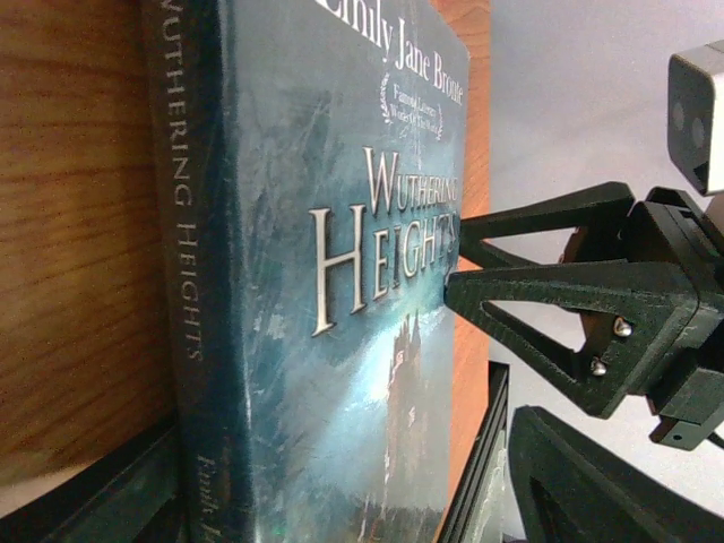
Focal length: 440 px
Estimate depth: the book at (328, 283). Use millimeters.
90
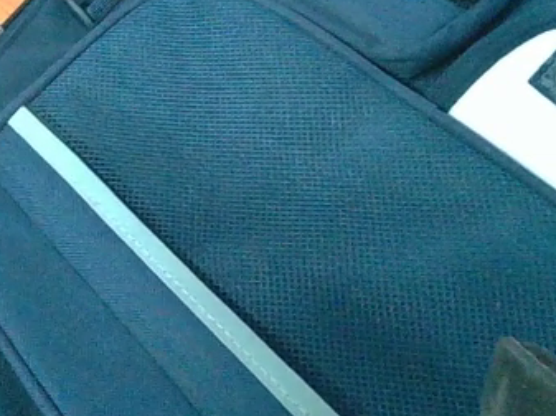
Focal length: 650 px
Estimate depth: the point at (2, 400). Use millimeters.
213
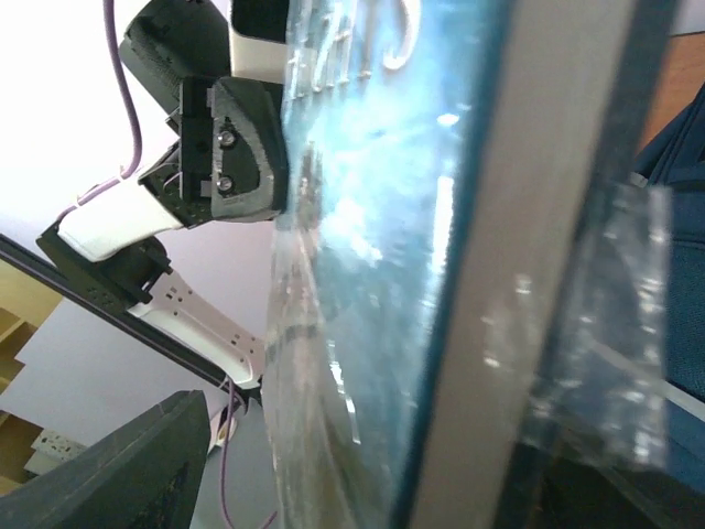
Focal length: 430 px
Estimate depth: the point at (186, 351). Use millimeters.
960
